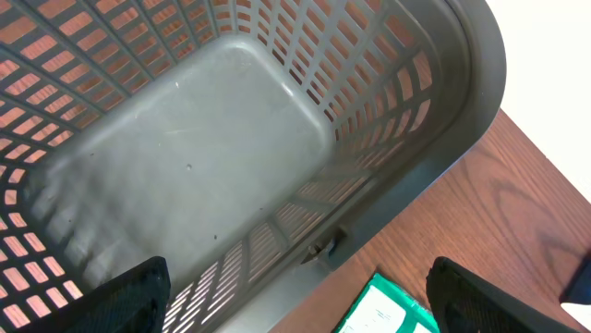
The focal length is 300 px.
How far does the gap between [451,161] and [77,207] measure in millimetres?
428

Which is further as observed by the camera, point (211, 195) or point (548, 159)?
point (548, 159)

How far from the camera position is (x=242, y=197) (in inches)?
16.02

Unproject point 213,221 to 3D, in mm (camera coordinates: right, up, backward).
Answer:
(-111, -72, -398)

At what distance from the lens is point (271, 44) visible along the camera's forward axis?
41.8 cm

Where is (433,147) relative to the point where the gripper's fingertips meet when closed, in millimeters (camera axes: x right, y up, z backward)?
(80, 45, -79)

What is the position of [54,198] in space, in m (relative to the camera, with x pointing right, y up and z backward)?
(-0.308, -0.040, -0.377)

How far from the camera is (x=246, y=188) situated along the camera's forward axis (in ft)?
1.34

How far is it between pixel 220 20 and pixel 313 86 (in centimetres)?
14.9

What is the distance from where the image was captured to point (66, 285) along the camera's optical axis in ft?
1.14

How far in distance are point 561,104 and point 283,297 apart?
0.48m

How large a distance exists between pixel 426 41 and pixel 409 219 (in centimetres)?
27.7

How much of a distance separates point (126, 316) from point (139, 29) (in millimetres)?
333

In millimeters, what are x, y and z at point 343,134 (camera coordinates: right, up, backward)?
(64, 45, -415)

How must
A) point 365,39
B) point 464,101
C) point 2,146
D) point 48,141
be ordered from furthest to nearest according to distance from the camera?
point 48,141, point 2,146, point 365,39, point 464,101

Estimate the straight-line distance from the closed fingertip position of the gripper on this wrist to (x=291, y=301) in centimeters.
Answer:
6.4

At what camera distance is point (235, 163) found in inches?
16.22

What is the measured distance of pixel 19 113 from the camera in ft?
1.00

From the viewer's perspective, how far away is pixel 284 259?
0.542 feet

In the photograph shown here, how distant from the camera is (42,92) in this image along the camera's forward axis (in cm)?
30.4

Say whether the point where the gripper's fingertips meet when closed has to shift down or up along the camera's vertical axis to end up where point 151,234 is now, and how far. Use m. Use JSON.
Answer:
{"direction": "down", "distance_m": 0.054}

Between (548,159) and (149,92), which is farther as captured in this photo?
(548,159)

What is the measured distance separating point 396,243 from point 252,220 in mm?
210

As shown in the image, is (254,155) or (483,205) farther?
(483,205)

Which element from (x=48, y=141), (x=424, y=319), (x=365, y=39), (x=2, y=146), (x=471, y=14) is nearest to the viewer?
(x=471, y=14)

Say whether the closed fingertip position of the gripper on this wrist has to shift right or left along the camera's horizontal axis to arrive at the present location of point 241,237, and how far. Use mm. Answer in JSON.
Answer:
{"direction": "left", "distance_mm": 73}

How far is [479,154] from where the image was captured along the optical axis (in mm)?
469
